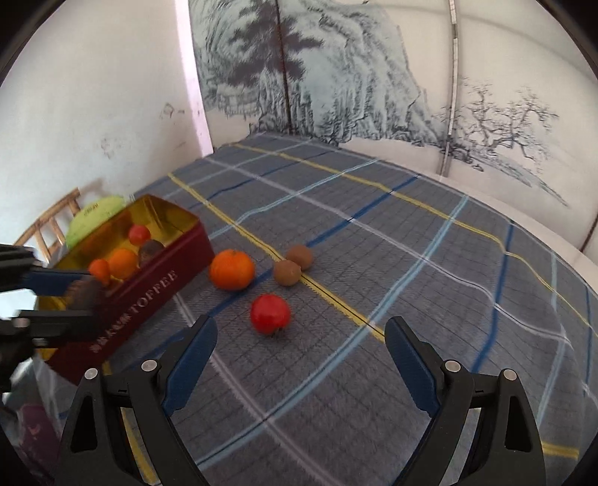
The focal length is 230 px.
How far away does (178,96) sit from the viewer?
0.78 m

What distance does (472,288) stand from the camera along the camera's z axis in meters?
0.19

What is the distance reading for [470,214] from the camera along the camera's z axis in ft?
0.95

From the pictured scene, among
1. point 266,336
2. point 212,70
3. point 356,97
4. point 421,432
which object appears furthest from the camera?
point 212,70

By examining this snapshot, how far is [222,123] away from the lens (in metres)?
0.84

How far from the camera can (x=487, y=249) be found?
0.23 meters

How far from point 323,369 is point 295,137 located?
63.3 cm

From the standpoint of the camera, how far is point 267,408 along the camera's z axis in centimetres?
13.1

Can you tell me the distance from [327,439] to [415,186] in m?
0.39

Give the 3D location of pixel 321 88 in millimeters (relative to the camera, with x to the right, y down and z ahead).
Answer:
(64, -479, 540)

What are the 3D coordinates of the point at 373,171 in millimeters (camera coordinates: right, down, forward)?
(140, -155, 401)

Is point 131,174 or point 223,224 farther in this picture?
point 131,174

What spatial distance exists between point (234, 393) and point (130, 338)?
12.4 cm

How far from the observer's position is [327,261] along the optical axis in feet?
0.77

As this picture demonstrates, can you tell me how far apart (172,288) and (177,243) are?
4.7cm

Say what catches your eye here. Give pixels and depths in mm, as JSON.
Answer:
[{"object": "red fruit", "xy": [270, 313], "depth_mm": 164}, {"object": "big orange", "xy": [232, 270], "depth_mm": 193}, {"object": "plaid cloth", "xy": [374, 232], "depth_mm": 266}]

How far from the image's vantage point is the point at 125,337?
0.17 meters

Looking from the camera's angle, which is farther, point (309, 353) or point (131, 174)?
point (131, 174)
